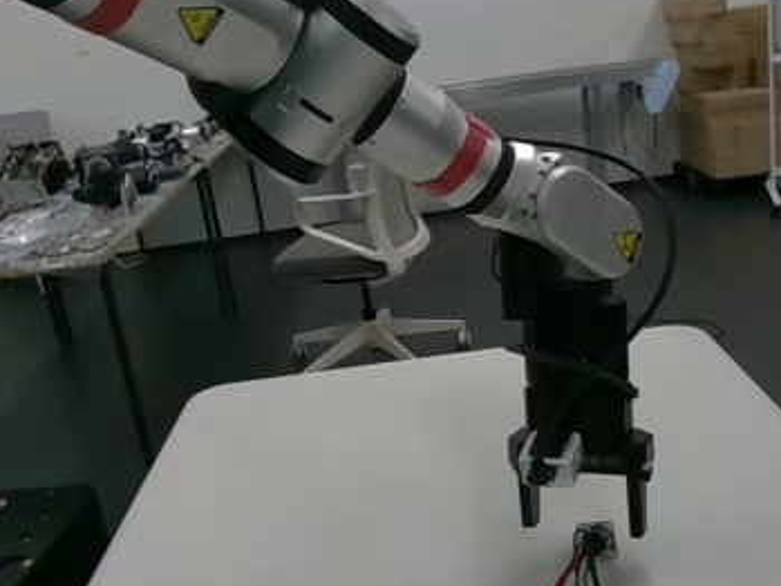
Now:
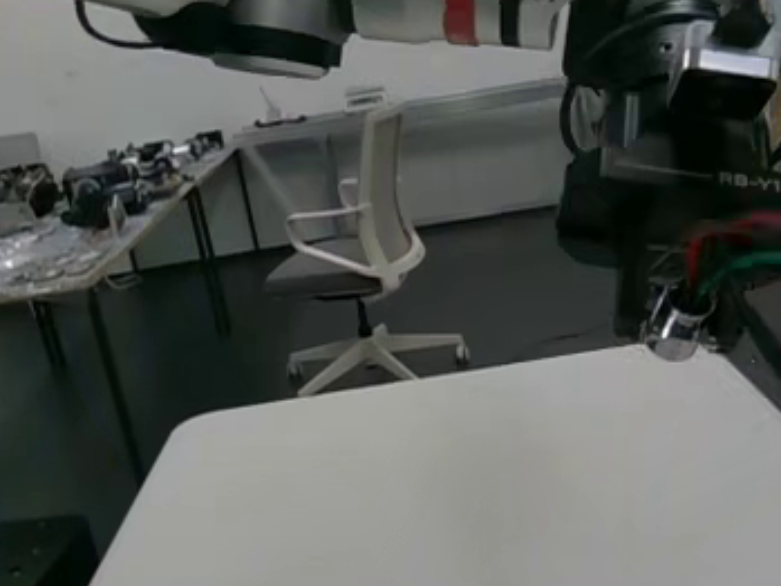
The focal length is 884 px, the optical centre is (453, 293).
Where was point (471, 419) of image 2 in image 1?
[473, 396]
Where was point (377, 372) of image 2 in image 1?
[380, 354]
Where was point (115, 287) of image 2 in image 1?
[122, 265]
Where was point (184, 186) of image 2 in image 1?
[194, 167]
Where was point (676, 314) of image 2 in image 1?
moved
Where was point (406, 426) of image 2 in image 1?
[411, 401]
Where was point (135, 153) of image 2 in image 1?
[145, 133]
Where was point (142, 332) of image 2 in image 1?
[148, 309]
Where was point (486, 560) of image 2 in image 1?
[485, 524]
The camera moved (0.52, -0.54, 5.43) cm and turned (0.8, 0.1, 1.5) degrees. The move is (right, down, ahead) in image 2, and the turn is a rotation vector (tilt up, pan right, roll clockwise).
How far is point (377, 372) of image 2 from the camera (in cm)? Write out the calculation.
Same point in image 1: (380, 354)
Lens distortion: small
Corrected for the turn = (380, 354) rotated by (-0.8, -0.1, -1.5) degrees = (380, 368)
Parallax in y = 368 − 372 = -4 px, too small to triangulate
Estimated depth ≈ 323.1 cm
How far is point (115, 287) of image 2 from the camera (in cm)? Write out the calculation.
Same point in image 1: (122, 265)
Lens distortion: small
Corrected for the turn = (122, 265) rotated by (-0.8, -0.1, -1.5) degrees = (120, 286)
Parallax in x = 120 − 115 = 5 px, too small to triangulate
Estimated depth ≈ 498.1 cm
